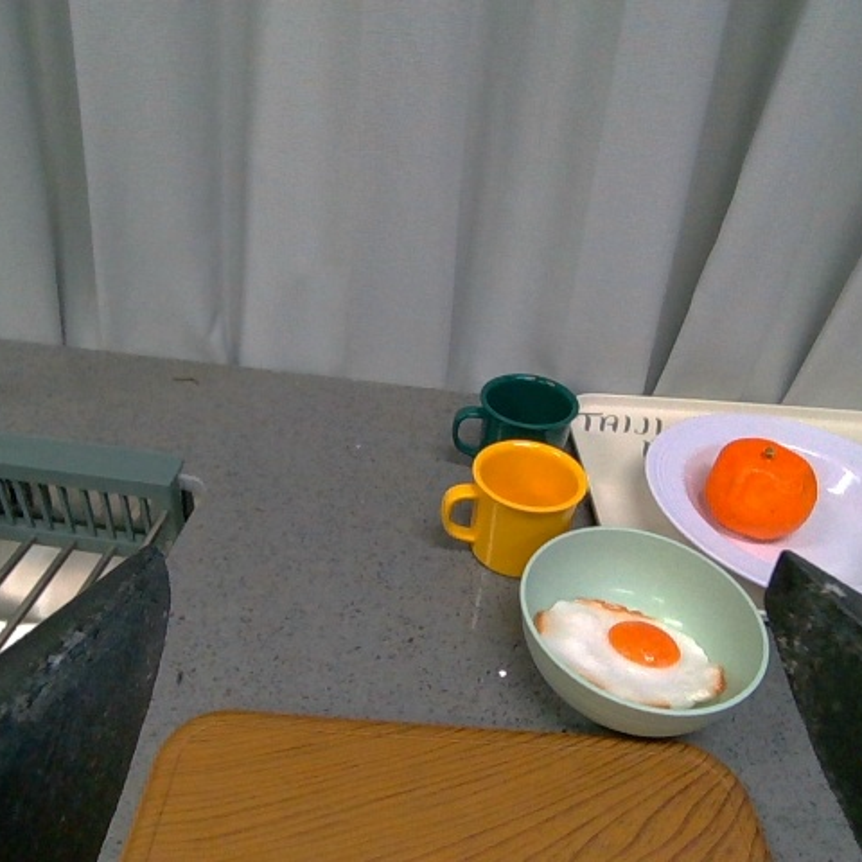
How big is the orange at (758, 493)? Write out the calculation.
Actual size ≈ 7.1 cm
Endpoints: (738, 535), (782, 448)
Apparent size = sqrt((782 - 738)^2 + (535 - 448)^2) = 97 px
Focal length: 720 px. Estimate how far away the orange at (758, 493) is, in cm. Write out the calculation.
Depth = focal length * actual size / apparent size = 720 * 7.1 / 97 = 52.7 cm
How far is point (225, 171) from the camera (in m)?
0.62
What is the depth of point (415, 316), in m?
0.66
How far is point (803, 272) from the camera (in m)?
0.60
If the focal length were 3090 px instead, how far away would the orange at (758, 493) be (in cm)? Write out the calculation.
Depth = focal length * actual size / apparent size = 3090 * 7.1 / 97 = 226.2 cm
